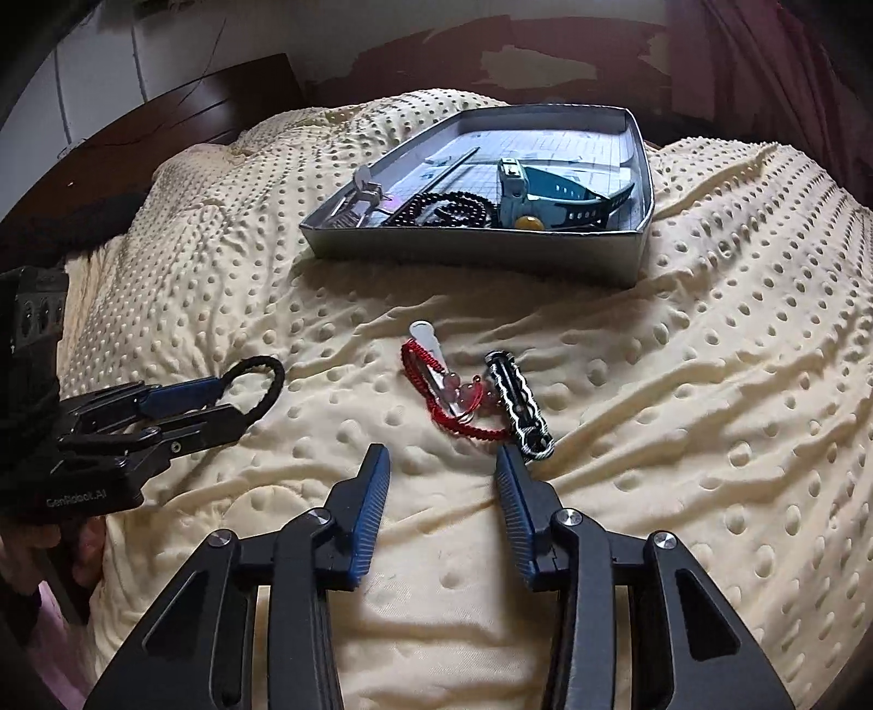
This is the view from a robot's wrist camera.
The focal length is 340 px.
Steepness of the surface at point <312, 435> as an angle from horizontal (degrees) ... 0
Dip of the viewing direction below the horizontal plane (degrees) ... 43
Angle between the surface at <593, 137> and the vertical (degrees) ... 80
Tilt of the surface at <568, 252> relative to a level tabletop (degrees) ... 76
